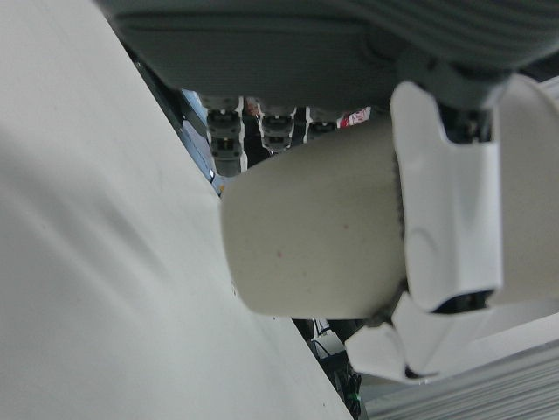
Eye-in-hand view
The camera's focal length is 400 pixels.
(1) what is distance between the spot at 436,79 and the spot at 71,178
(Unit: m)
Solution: 0.257 m.
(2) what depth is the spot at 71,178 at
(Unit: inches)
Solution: 10.5 in.
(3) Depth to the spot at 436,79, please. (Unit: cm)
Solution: 7.0 cm.
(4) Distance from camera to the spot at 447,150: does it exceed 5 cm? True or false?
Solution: True.
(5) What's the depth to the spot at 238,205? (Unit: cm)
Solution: 11.6 cm.
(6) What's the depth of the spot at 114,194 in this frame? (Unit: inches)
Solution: 12.2 in.
